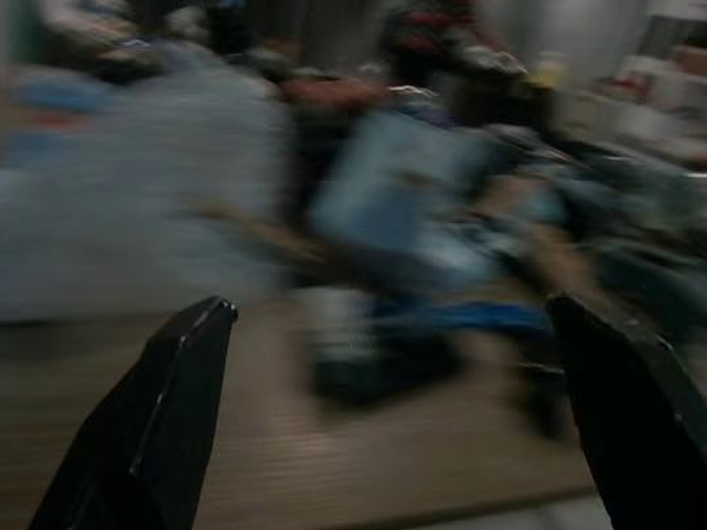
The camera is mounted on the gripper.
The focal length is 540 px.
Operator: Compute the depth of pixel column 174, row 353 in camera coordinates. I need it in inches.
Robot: 3.3 inches
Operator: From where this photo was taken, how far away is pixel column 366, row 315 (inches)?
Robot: 12.9 inches
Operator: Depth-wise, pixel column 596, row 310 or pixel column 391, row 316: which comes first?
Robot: Pixel column 596, row 310
